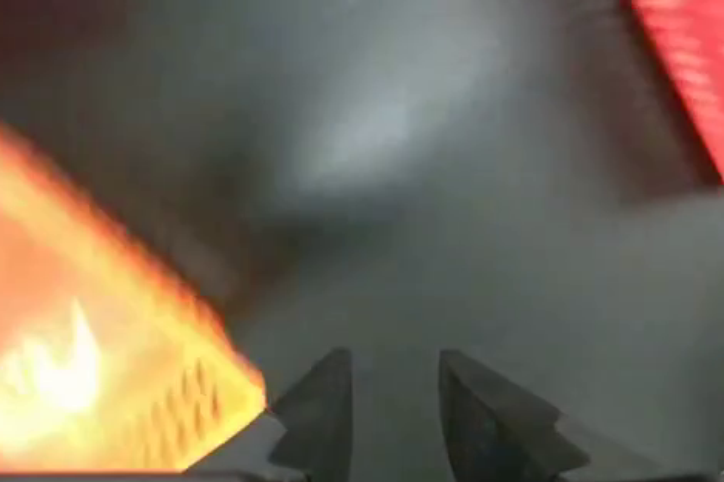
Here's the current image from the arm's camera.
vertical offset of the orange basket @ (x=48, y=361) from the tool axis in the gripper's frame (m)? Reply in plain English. The gripper's vertical error to the orange basket @ (x=48, y=361), expressed in its own frame, is 0.037 meters down.
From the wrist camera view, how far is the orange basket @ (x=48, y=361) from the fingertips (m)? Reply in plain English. The distance from the fingertips to the orange basket @ (x=48, y=361) is 0.148 meters.
